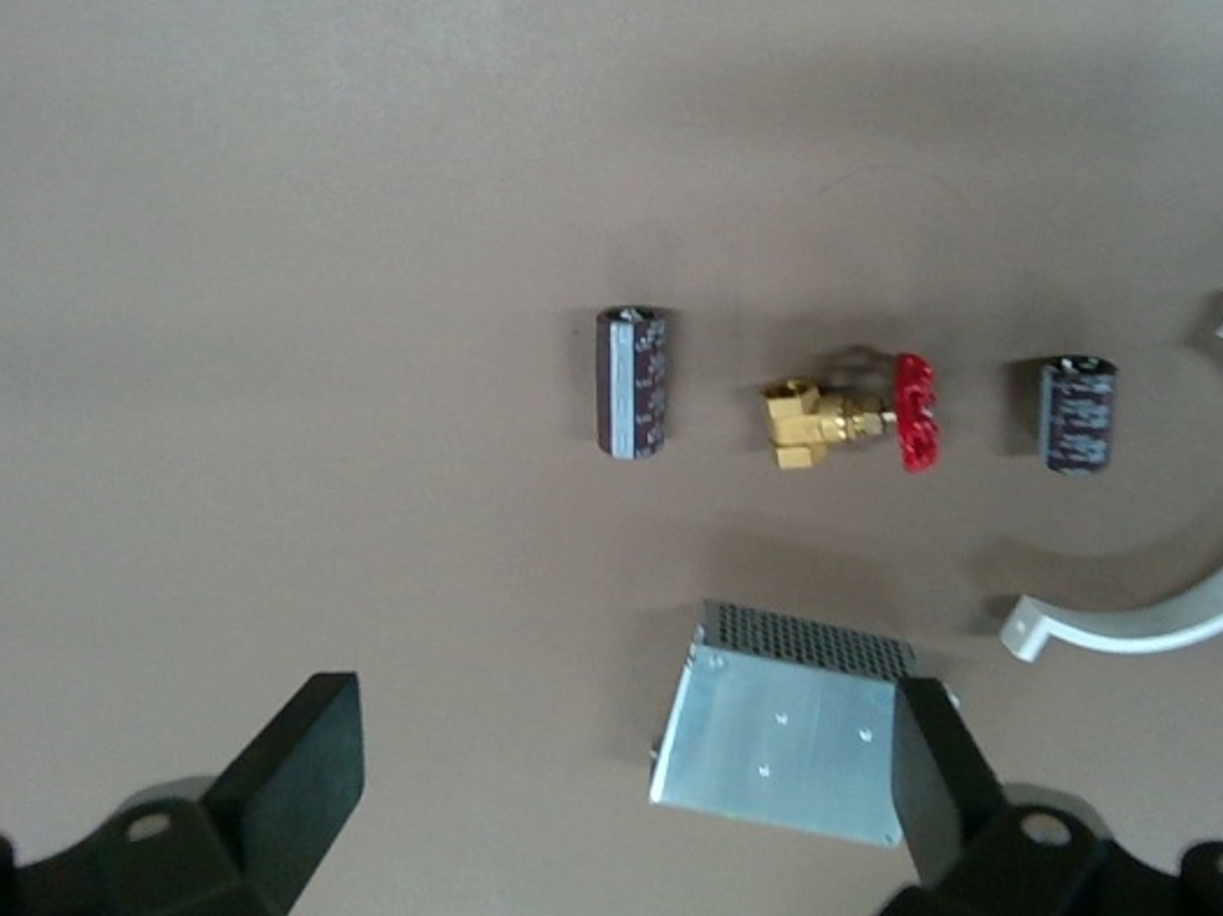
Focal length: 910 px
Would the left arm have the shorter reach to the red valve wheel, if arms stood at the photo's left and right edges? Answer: No
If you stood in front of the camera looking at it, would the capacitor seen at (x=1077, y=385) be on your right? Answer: No
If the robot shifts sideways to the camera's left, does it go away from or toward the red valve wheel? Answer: Away from
